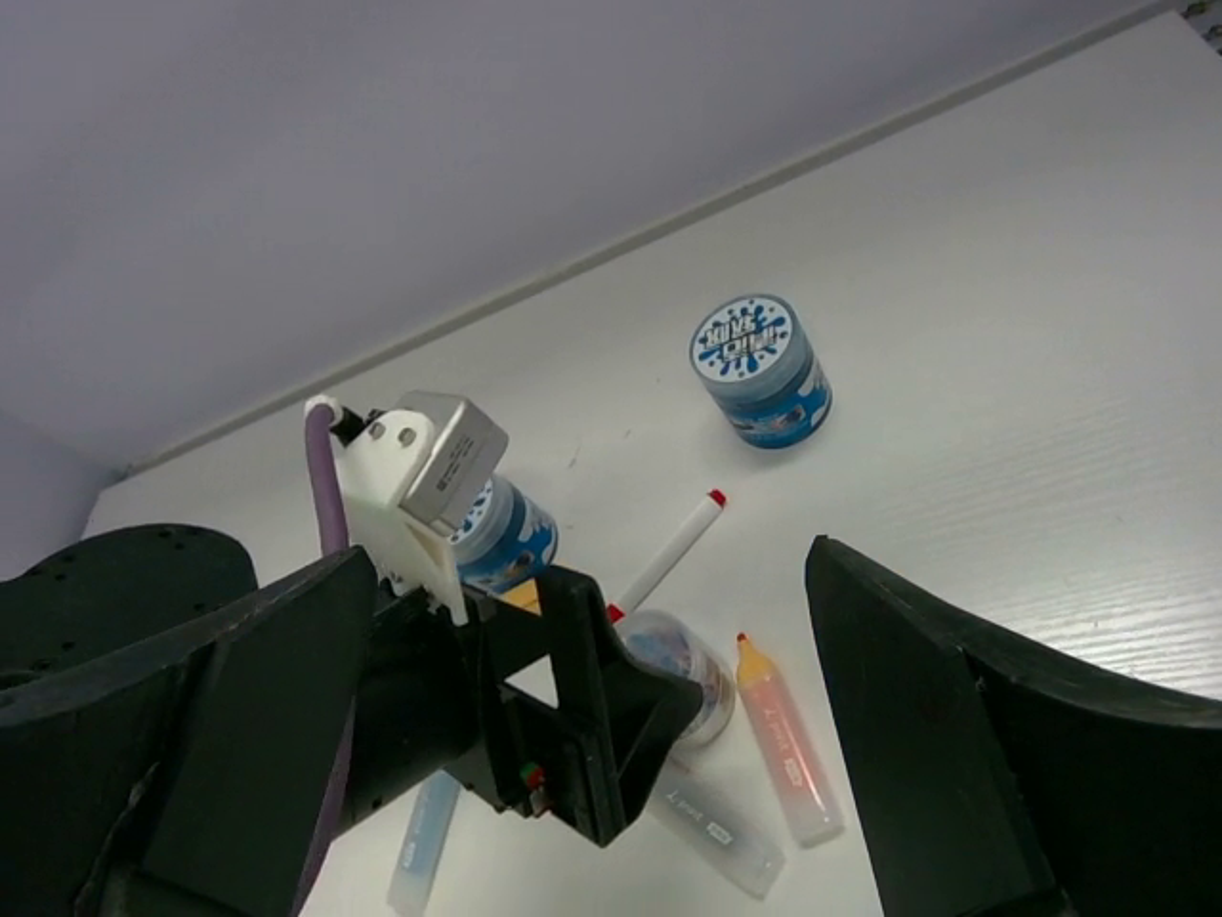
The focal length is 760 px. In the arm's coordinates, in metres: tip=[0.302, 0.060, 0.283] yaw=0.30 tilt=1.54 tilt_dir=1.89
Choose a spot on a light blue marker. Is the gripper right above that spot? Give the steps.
Light blue marker: pixel (434, 797)
Going straight down, the gripper lands at: (894, 825)
Gap right in the image: about -0.250 m
Gap up in the image: about 0.041 m
Image right, in the arm's axes = (cos(yaw), sin(yaw)) = (cos(0.30), sin(0.30)) = (0.955, 0.296)
Image up, in the arm's axes = (-sin(yaw), cos(yaw)) = (-0.296, 0.955)
Move = gap right * image right + gap up * image up = -0.250 * (0.955, 0.296) + 0.041 * (-0.296, 0.955) = (-0.251, -0.035) m
New position = tip + move = (0.302, 0.060) + (-0.251, -0.035) = (0.051, 0.025) m
Distance to move = sqrt((-0.251)^2 + (-0.035)^2) = 0.253 m
Lined up (within 0.02 m)? 0.253 >= 0.02, so no
